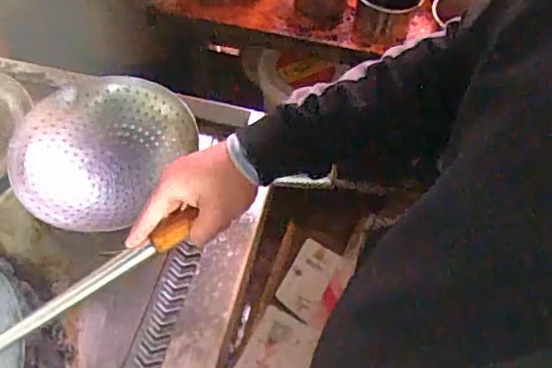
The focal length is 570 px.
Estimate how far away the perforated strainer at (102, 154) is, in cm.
94.1
